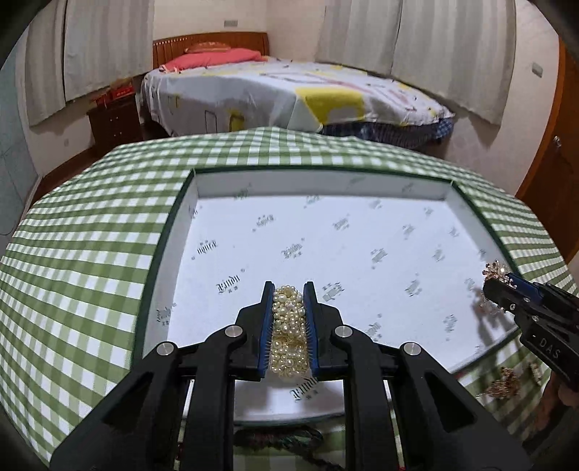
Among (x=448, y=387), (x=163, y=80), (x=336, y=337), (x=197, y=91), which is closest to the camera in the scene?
(x=448, y=387)

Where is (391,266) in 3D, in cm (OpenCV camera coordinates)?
(8.9, 2.8, 18.2)

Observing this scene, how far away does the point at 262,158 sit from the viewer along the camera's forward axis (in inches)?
11.55

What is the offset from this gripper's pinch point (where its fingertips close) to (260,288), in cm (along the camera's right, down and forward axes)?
(-2.1, 0.5, 2.9)

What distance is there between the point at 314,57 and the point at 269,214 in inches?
91.42

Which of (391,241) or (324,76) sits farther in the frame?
(324,76)

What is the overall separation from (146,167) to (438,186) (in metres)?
0.417

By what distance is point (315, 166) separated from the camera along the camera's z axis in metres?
0.226

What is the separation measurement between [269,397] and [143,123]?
2.415 m

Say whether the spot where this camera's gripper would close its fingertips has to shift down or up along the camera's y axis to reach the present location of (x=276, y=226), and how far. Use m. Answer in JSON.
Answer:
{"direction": "up", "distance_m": 0.042}

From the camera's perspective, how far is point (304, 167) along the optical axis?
0.737 ft

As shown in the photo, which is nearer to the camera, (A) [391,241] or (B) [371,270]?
(B) [371,270]

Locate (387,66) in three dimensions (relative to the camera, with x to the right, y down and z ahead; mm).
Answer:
(759, -1295, 1244)

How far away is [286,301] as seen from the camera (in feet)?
0.401

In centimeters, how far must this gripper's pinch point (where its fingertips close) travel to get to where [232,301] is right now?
4.7

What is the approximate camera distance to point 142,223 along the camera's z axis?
198mm

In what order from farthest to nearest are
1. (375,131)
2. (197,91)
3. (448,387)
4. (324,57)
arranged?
(324,57), (197,91), (375,131), (448,387)

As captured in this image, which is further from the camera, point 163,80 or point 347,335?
point 163,80

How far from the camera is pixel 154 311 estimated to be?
11.6cm

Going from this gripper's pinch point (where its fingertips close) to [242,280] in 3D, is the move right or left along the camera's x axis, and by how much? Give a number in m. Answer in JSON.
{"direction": "left", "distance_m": 0.036}

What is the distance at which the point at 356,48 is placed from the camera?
128.6 cm

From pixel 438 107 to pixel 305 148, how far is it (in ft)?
4.311

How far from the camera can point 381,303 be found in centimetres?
15.6

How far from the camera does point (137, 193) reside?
23.4 cm

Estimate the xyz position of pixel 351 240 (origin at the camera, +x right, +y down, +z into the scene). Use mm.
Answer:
(56, 6, 199)

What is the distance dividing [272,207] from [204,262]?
0.088 meters

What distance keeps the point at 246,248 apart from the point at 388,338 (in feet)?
0.436
